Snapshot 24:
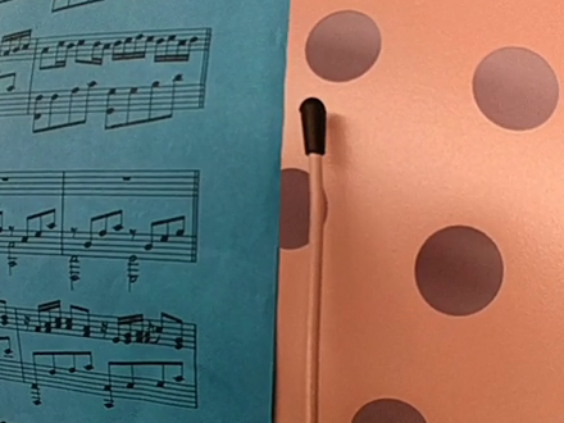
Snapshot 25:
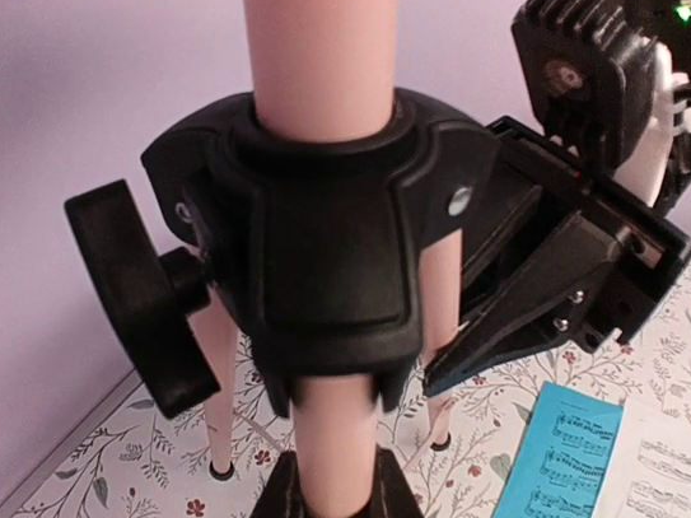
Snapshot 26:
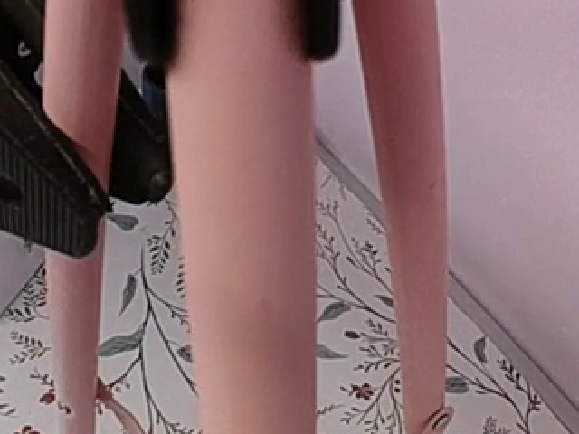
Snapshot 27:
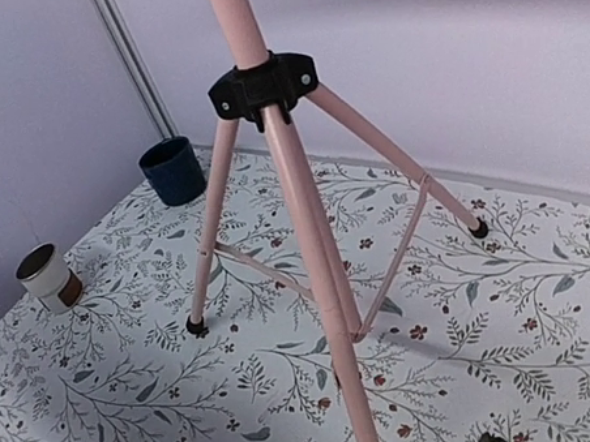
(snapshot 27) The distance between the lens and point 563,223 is 438mm.
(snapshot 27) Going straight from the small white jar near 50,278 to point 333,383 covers 418mm.
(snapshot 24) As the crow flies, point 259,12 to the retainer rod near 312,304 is 72mm.
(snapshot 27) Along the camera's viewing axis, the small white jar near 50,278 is 553mm out.
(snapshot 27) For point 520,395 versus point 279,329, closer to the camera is point 520,395.
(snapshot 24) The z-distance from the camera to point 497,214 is 80mm.
